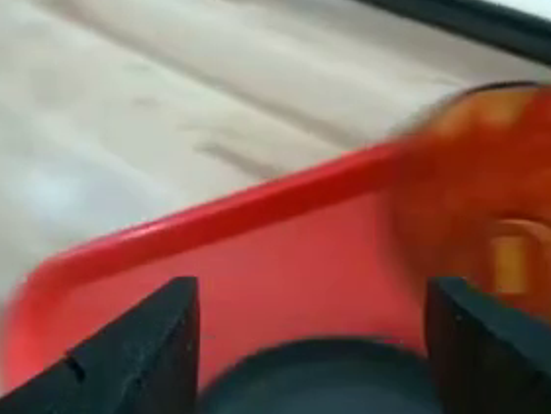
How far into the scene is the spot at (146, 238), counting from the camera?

0.431 m

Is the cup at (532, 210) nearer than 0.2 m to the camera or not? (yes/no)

no

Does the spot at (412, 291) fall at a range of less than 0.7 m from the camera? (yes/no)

yes

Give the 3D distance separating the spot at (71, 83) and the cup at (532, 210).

0.362 m

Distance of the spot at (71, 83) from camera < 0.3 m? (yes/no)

no

